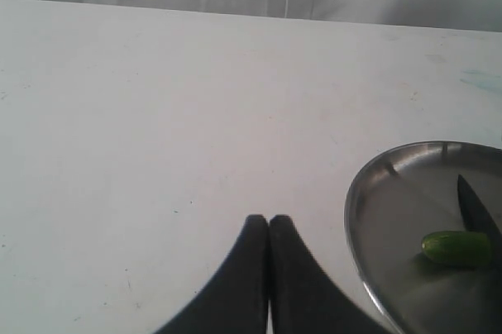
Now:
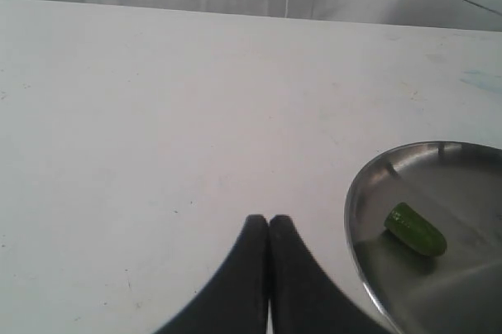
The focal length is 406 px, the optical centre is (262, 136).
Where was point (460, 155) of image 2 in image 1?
[460, 155]
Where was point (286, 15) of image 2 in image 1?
[286, 15]
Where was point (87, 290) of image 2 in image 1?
[86, 290]
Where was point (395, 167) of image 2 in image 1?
[395, 167]
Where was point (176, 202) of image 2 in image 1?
[176, 202]
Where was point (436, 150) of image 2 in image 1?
[437, 149]
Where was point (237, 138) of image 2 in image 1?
[237, 138]
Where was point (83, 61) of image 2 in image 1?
[83, 61]
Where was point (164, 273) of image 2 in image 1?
[164, 273]
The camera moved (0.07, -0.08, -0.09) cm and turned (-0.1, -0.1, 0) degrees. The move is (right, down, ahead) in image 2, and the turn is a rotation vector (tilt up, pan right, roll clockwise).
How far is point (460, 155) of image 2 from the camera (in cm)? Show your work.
In image 1: (460, 155)
Lens distortion: small
With the camera's turn undone = (460, 155) rotated by (0.1, 0.1, 0) degrees = (461, 154)
Shift in x = 461 - 460 = 1 px, too small to triangulate
Depth: about 40.5 cm
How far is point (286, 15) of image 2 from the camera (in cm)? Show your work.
In image 1: (286, 15)
Lens distortion: small
With the camera's turn undone = (286, 15) rotated by (0.1, 0.1, 0) degrees = (287, 14)
Shift in x = 287 - 286 = 1 px, too small to triangulate
Depth: about 74.0 cm
